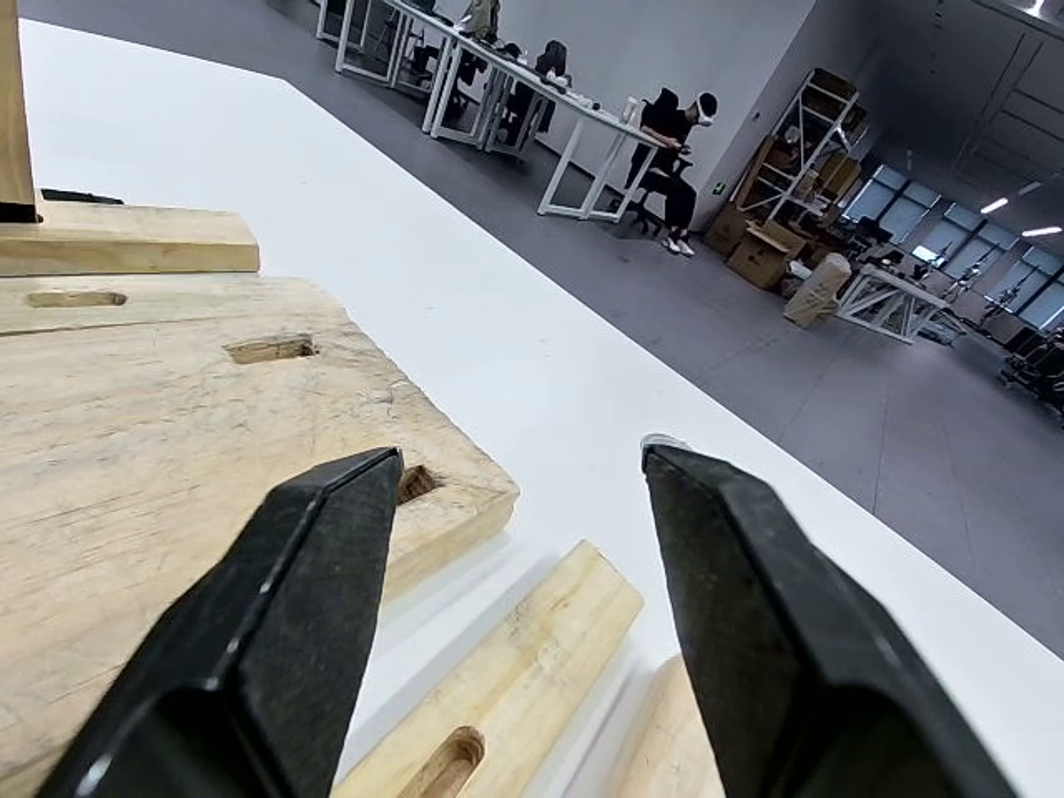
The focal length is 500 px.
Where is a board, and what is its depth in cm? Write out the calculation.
Position in the image: (477, 738)
Endpoints: (457, 665), (546, 755)
Apparent size = sqrt((546 - 457)^2 + (755 - 665)^2) = 127 px
Real size ≈ 3.5 cm
Depth = focal length * real size / apparent size = 500 * 3.5 / 127 = 13.8 cm
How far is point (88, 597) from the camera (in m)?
0.121
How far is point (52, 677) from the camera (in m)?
0.106
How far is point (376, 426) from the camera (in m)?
0.209
